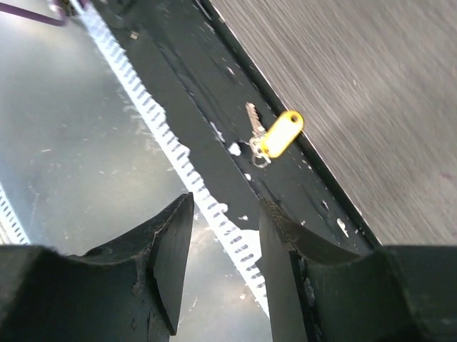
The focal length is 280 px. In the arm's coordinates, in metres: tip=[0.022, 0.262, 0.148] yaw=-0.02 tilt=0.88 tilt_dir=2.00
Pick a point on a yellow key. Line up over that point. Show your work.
Yellow key: pixel (288, 126)
Spot straight below the gripper: (289, 177)
Error right in the picture: about -0.001 m
Error up in the picture: about 0.048 m
Picture right, in the arm's axes = (cos(yaw), sin(yaw)) = (cos(-0.02), sin(-0.02)) = (1.000, -0.020)
Picture up, in the arm's axes = (-sin(yaw), cos(yaw)) = (0.020, 1.000)
Move = error right * picture right + error up * picture up = -0.001 * (1.000, -0.020) + 0.048 * (0.020, 1.000) = (0.000, 0.048) m
Target = tip + move = (0.022, 0.262) + (0.000, 0.048) = (0.022, 0.310) m
Distance to move = sqrt(0.000^2 + 0.048^2) = 0.048 m
Lined up to begin with (within 0.02 m)? 0.048 >= 0.02, so no
